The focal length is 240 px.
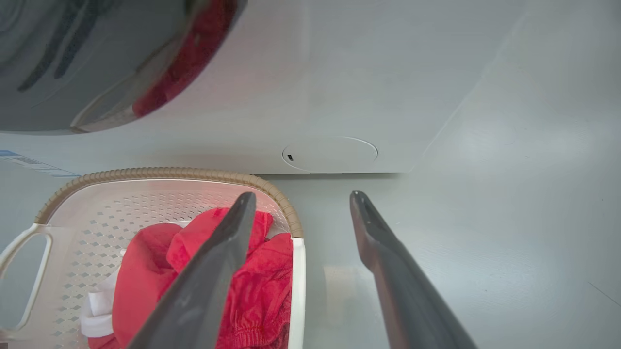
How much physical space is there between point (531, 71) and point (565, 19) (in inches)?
5.29

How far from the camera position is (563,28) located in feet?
1.152

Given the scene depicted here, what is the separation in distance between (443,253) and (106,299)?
381 mm

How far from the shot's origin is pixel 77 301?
0.246m

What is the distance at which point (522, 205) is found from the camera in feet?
0.951

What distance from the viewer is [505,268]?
10.72 inches

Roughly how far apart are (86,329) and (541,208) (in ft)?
1.768

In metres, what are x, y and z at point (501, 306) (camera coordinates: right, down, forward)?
(0.217, 0.130, 0.260)

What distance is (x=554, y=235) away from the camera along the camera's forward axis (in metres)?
0.272

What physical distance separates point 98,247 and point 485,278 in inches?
17.86

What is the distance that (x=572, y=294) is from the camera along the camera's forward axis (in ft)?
0.815

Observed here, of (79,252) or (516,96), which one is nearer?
(79,252)

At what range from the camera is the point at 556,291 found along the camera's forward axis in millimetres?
253

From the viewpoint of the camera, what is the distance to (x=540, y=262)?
266mm

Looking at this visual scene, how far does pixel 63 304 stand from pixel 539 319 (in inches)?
20.32

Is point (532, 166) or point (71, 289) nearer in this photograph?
point (71, 289)

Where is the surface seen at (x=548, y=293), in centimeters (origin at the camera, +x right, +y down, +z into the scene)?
(27.0, 11.5, 25.4)

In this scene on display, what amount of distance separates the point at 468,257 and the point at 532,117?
22.5 centimetres

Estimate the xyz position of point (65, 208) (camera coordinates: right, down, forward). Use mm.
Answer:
(-259, 17, 240)

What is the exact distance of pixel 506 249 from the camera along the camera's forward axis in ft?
0.915

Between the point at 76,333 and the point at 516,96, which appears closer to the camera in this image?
the point at 76,333
